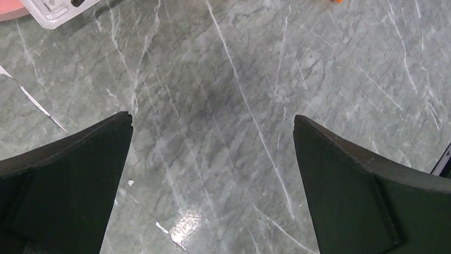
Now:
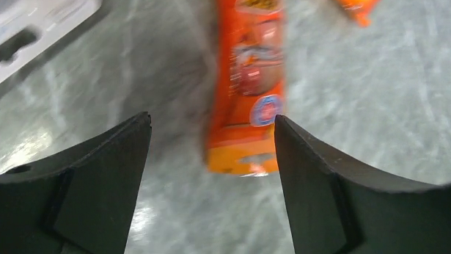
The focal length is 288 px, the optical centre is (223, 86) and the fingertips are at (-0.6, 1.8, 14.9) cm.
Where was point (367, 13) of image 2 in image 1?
out of view
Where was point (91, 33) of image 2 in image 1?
out of view
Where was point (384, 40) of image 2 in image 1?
[365, 17]
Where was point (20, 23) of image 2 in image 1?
out of view
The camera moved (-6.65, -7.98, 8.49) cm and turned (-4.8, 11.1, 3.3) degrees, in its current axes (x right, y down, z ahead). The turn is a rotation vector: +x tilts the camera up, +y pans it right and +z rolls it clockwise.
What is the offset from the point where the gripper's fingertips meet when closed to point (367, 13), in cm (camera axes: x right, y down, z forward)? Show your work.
In image 1: out of view, so can't triangulate
Estimated depth ~ 26.6 cm
Right of the camera ~ 13.5 cm
Down from the camera ~ -6.8 cm
Offset = (right, down, depth) - fingertips = (13.5, -6.8, 26.6) - (-0.6, 1.8, 14.9) = (14.1, -8.6, 11.7) cm
Between the fingers? no
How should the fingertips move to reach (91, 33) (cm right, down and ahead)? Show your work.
In image 1: out of view, so can't triangulate
Estimated depth ~ 18.3 cm
Right of the camera = (x - centre x) * depth / focal length = (91 - 223) * 18.3 / 288 = -8.4 cm
Down from the camera = (y - centre y) * depth / focal length = (33 - 86) * 18.3 / 288 = -3.4 cm
Offset = (right, down, depth) - fingertips = (-8.4, -3.4, 18.3) - (-0.6, 1.8, 14.9) = (-7.8, -5.2, 3.4) cm
Between the fingers? no
